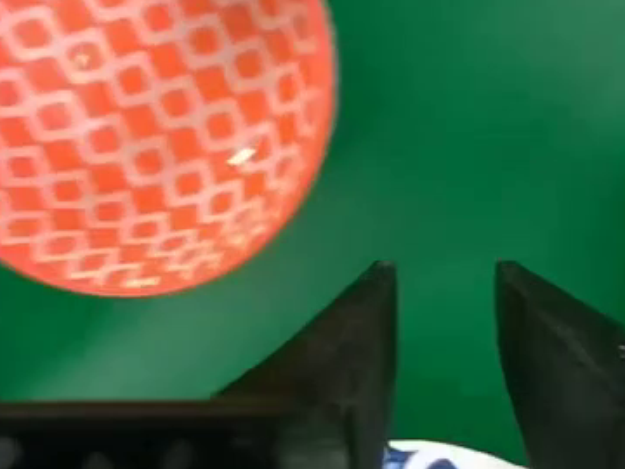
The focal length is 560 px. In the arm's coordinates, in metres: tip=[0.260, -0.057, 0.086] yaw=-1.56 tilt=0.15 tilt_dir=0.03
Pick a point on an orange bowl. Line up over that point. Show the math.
Orange bowl: at (153, 44)
Spot straight below the gripper: (422, 176)
Offset right in the picture ≈ -0.082 m
Offset up in the picture ≈ 0.050 m
Picture right, in the arm's axes = (cos(yaw), sin(yaw)) = (cos(-1.56), sin(-1.56)) = (0.011, -1.000)
Picture up, in the arm's axes = (-sin(yaw), cos(yaw)) = (1.000, 0.011)
Move = offset right * picture right + offset up * picture up = -0.082 * (0.011, -1.000) + 0.050 * (1.000, 0.011) = (0.049, 0.083) m
Target = tip + move = (0.260, -0.057) + (0.049, 0.083) = (0.309, 0.026) m
Length of the move = sqrt(0.049^2 + 0.083^2) = 0.096 m
Lined up to begin with (within 0.02 m)? 0.096 >= 0.02, so no
